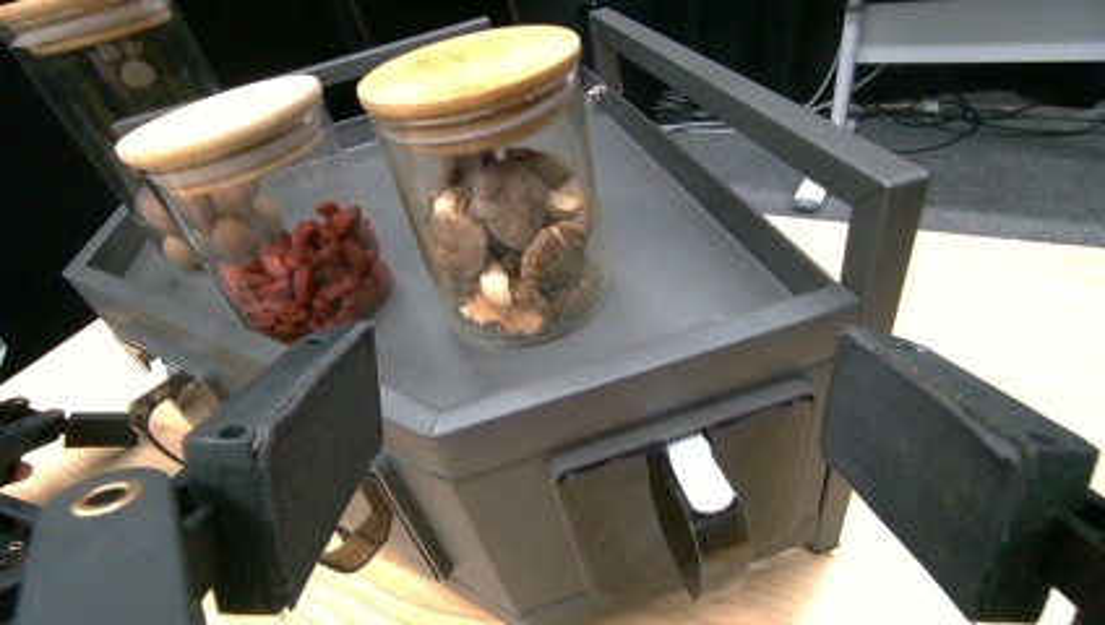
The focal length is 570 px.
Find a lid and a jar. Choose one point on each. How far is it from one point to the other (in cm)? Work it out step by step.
Lid: pixel (480, 71), depth ≈ 15.7 cm
Jar: pixel (235, 157), depth ≈ 17.2 cm
Gap across the image ≈ 7.9 cm
Depth gap = 17.2 - 15.7 = 1.5 cm
Distance = sqrt(gap across the image^2 + depth gap^2) = sqrt(7.9^2 + 1.5^2) = 8.0 cm
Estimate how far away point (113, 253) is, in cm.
30.3
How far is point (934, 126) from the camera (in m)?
1.658
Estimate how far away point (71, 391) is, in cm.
45.4
